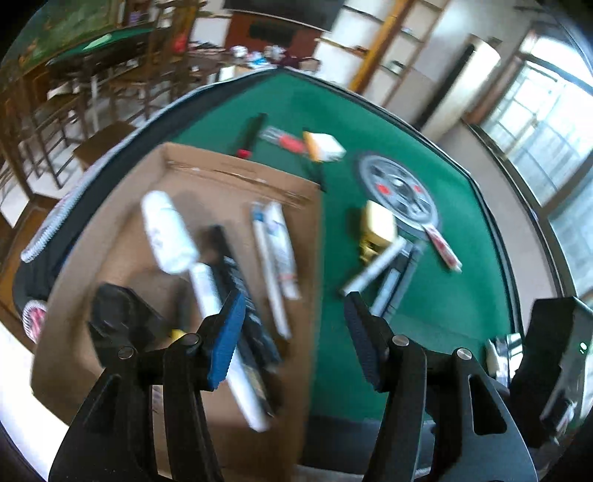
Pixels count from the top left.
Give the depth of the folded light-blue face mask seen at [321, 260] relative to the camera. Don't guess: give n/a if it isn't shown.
n/a

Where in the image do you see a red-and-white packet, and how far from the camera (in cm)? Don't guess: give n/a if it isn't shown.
[445, 248], 34.2 cm

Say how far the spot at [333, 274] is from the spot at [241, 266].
10.3 cm.

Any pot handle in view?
No.

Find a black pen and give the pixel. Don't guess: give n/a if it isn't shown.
[252, 134]

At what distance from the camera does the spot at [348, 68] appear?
190.5 cm.

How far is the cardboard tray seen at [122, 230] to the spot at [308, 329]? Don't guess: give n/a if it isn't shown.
20.3 cm.

